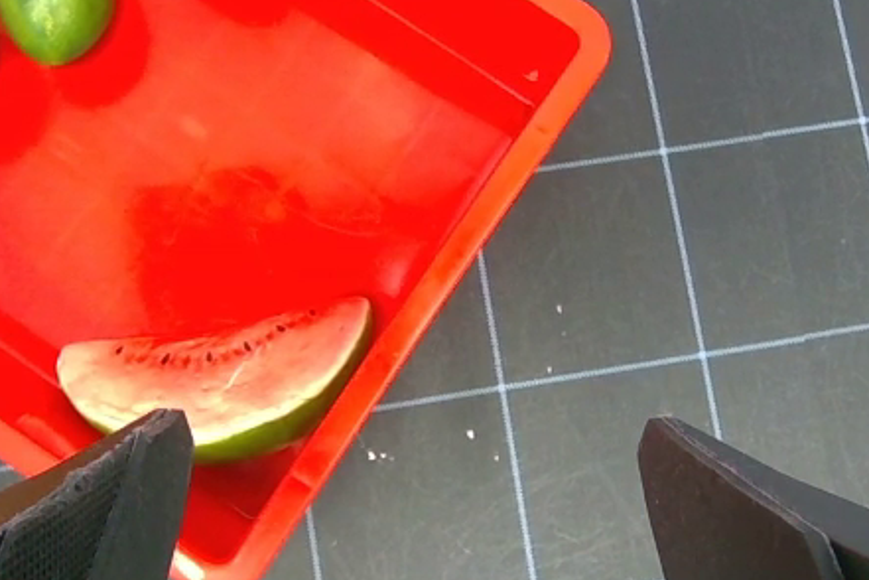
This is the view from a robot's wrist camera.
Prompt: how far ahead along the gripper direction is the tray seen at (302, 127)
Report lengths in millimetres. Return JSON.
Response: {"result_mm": 256}

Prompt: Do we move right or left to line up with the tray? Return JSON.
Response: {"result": "left"}

